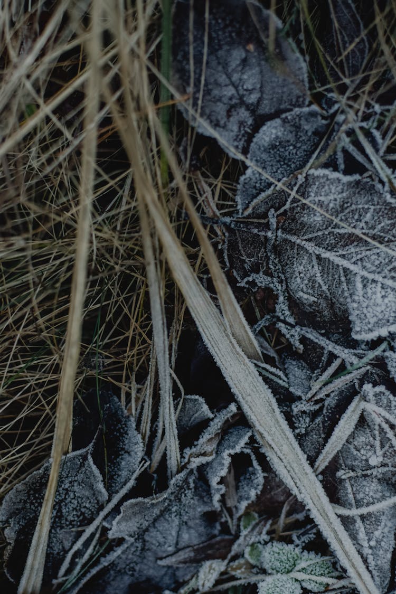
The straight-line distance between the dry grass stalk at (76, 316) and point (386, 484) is 13.3 cm.
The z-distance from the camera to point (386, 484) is 20.3 cm.
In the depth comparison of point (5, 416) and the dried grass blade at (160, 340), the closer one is the dried grass blade at (160, 340).
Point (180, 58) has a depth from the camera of 18.2 cm.
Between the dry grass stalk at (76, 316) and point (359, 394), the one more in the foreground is the dry grass stalk at (76, 316).
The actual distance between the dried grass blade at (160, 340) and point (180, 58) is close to 9.7 cm.
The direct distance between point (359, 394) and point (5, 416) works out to 14.2 cm.
